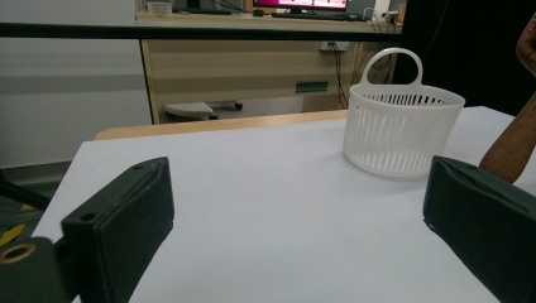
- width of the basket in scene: 4.8 inches
